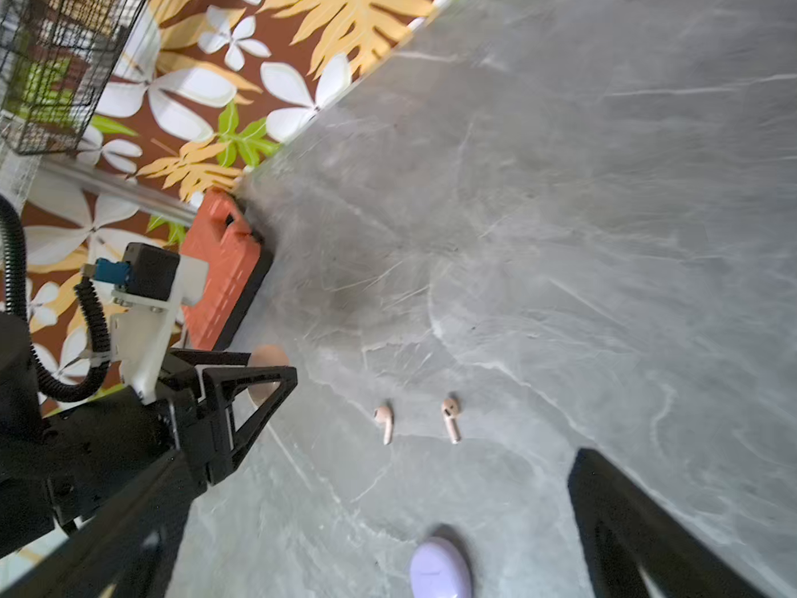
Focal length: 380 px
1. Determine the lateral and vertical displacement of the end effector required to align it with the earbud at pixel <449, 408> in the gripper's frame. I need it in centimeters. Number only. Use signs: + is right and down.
6.3, 16.4
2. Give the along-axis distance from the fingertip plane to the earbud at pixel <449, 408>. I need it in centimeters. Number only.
17.3
